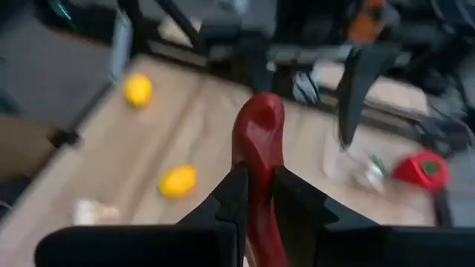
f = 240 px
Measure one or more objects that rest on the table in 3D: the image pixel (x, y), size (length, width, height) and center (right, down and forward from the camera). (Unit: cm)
- yellow lemon: [177, 183], [6.3, 4.4, 4.9], [-9.9, 8.8, 41.7] cm
- yellow lemon: [138, 88], [5.8, 5.3, 4.4], [-21.0, -8.6, 51.3] cm

